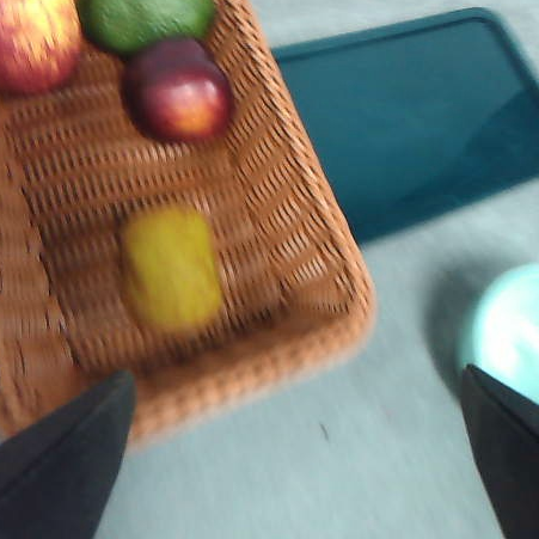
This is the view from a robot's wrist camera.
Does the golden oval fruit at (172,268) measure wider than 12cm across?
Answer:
No
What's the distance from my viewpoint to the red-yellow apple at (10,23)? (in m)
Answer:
0.285
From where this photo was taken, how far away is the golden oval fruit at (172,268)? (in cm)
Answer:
28.6
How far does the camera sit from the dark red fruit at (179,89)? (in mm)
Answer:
310
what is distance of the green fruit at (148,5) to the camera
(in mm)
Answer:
327
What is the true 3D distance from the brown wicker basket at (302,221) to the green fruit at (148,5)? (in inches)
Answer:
6.3
